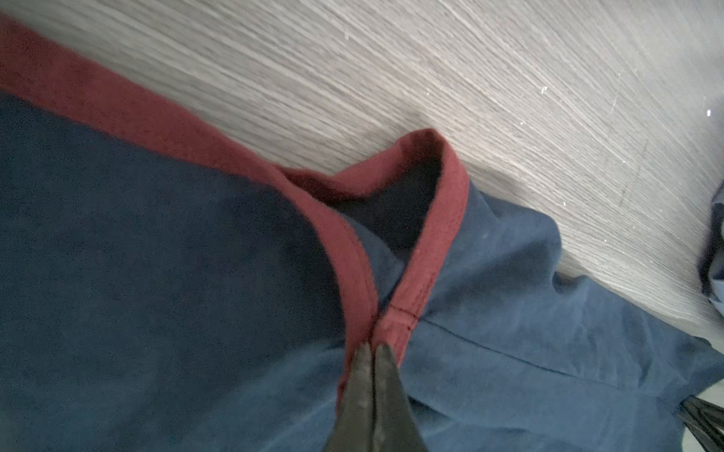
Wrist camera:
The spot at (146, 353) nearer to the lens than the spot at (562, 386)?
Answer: yes
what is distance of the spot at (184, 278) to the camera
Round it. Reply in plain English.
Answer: The spot at (184, 278) sits about 9 centimeters away.
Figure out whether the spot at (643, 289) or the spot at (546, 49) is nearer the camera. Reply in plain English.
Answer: It looks like the spot at (546, 49) is nearer.
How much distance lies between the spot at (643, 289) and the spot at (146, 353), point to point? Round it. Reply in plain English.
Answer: Close to 37 centimeters.
